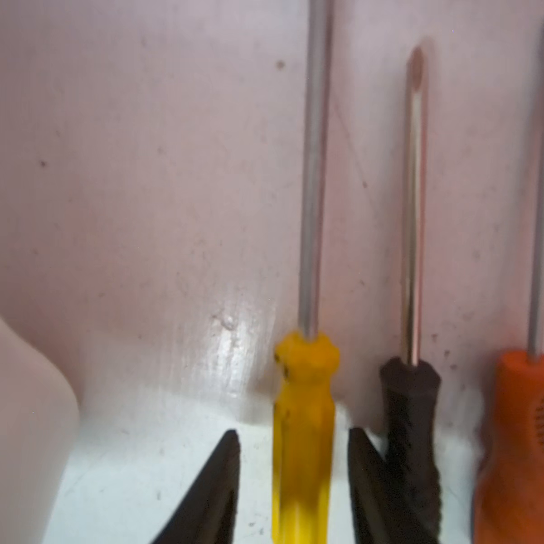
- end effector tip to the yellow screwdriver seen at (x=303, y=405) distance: 2 centimeters
